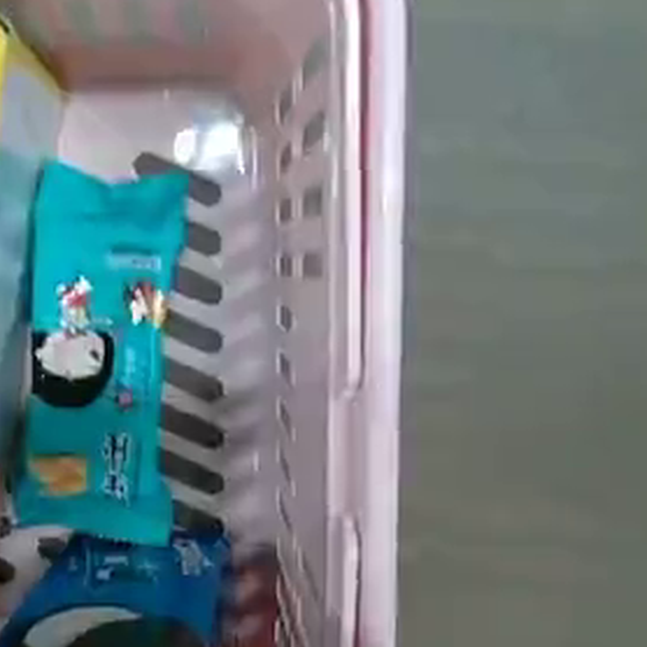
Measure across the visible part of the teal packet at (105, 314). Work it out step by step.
True size ≈ 12.0 cm
Edge pixels: (92, 531), (113, 185)
Apparent size = √((113 − 92)² + (531 − 185)²) = 347 px
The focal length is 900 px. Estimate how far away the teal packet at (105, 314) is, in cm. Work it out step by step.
Depth = focal length × true size / apparent size = 900 × 12.0 / 347 = 31.1 cm
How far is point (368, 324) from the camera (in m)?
0.188
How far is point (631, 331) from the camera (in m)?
0.339
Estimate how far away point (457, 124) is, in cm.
32.9
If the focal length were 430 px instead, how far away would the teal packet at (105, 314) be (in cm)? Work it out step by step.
Depth = focal length × true size / apparent size = 430 × 12.0 / 347 = 14.9 cm
